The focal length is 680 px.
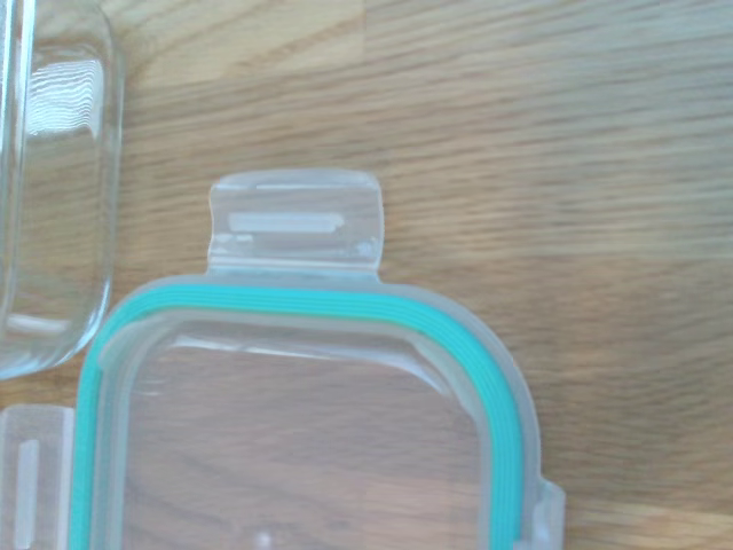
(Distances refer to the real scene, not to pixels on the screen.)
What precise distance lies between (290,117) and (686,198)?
98 millimetres

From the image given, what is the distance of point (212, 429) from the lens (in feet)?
0.61

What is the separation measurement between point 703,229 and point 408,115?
71 mm

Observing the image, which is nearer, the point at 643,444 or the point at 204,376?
the point at 643,444

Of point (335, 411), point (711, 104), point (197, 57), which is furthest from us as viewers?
point (197, 57)

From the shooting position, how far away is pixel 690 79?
0.14 metres

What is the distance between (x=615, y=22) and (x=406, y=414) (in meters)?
0.10

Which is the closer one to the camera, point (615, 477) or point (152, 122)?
point (615, 477)

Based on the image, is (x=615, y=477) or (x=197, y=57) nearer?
(x=615, y=477)

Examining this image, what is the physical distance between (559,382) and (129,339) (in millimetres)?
118

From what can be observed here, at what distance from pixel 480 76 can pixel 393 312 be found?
5.9 centimetres

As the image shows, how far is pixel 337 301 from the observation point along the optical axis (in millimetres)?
170

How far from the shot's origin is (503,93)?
0.517 feet

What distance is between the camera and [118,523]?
0.20 metres

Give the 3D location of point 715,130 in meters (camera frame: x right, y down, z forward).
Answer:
(0.069, -0.030, 0.141)

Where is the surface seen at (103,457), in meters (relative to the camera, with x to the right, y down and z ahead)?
(-0.078, 0.051, 0.199)

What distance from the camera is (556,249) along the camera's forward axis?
5.99 inches

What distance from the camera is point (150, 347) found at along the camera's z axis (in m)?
0.20

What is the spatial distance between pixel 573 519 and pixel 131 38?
175 mm

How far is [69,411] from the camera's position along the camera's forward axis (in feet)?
0.67

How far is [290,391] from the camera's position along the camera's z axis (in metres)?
0.18

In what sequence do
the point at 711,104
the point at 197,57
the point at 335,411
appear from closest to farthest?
the point at 711,104 < the point at 335,411 < the point at 197,57

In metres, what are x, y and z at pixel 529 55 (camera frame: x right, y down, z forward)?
(0.035, -0.050, 0.156)
